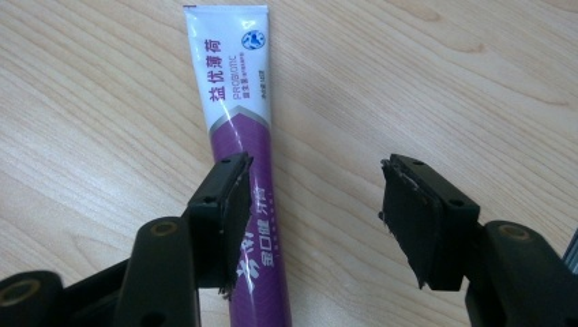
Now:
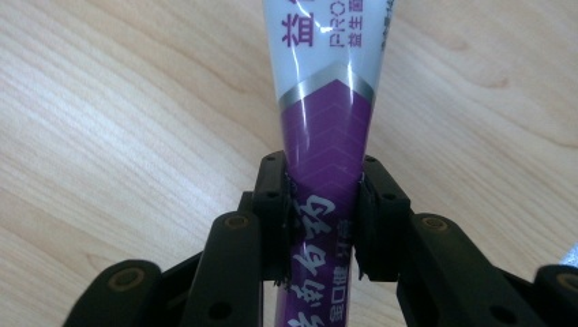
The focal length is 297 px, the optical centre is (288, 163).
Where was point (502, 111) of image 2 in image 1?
[484, 73]
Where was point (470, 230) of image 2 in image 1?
[478, 193]
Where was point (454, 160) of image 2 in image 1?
[448, 120]
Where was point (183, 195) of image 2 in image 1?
[179, 166]
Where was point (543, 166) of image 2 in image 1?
[535, 124]
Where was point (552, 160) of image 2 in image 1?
[543, 117]
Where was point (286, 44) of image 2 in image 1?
moved
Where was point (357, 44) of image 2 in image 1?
moved
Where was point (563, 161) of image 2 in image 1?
[554, 118]
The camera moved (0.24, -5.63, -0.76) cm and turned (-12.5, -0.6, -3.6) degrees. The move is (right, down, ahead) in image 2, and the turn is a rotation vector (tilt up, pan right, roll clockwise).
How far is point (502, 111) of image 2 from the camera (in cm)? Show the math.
Same point in image 1: (484, 73)
Lens distortion: small
Corrected for the turn = (484, 73) rotated by (12.5, 0.6, 3.6) degrees = (515, 10)
Parallax in y = 10 − 111 = -101 px
Pixels from centre = 10 − 163 = -153 px
Depth = (focal length × move down − pixels from centre × move ahead) ÷ parallax = (297 × (-5.63) − (-153) × (-0.76)) ÷ (-101) = (-1672.11 − 116.28) ÷ (-101) = -1788.39 ÷ (-101) = 17.7 cm
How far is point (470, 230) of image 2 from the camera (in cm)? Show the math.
Same point in image 1: (478, 193)
Lens distortion: small
Corrected for the turn = (478, 193) rotated by (12.5, 0.6, 3.6) degrees = (482, 140)
Parallax in y = 140 − 230 = -90 px
Pixels from centre = 140 − 163 = -23 px
Depth = (focal length × move down − pixels from centre × move ahead) ÷ parallax = (297 × (-5.63) − (-23) × (-0.76)) ÷ (-90) = (-1672.11 − 17.48) ÷ (-90) = -1689.59 ÷ (-90) = 18.8 cm
